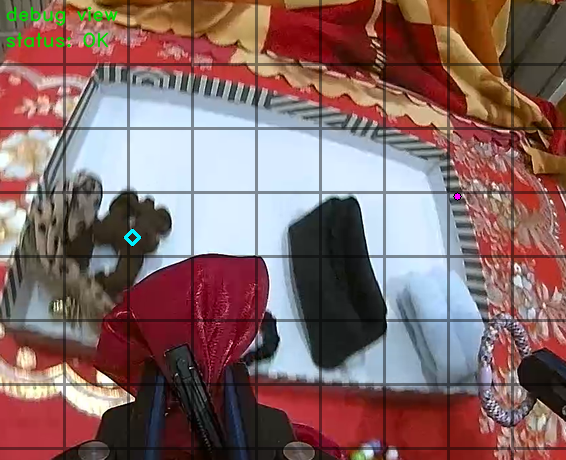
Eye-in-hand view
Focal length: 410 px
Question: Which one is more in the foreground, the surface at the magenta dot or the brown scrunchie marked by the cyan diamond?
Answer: The brown scrunchie marked by the cyan diamond.

